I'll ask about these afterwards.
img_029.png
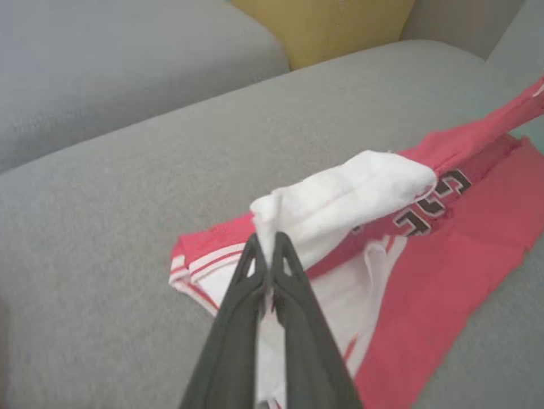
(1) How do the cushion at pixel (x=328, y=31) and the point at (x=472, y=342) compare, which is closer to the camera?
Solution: The point at (x=472, y=342) is closer.
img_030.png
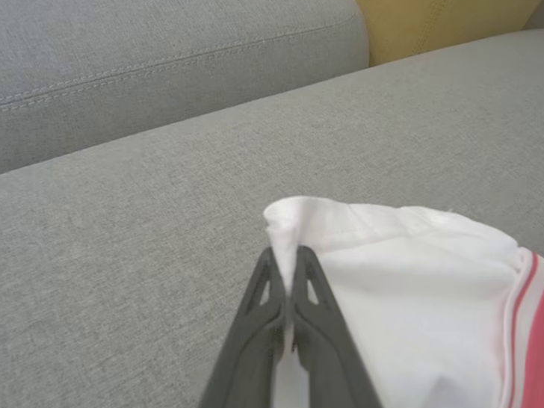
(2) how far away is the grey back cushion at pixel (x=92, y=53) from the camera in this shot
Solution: I'd say 329 millimeters.
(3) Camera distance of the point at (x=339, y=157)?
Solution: It's about 241 millimeters away.
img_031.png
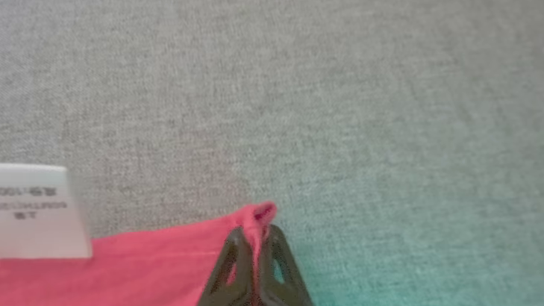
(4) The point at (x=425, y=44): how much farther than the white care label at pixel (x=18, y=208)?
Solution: Something like 58 millimeters.
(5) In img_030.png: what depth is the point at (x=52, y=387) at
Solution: It's 140 millimeters away.
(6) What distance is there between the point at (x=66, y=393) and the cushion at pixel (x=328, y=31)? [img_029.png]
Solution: My estimate is 656 millimeters.
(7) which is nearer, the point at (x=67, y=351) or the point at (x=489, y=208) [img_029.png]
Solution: It's the point at (x=67, y=351).
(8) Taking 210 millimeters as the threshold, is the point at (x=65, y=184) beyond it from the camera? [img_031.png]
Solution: Nope.
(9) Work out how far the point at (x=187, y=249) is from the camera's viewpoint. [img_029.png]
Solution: That's 210 millimeters.
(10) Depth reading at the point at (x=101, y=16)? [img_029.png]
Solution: Estimated at 507 millimeters.
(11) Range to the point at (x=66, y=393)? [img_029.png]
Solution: Looks like 151 millimeters.
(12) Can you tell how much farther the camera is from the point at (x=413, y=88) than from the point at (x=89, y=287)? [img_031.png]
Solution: Depth difference is 38 millimeters.
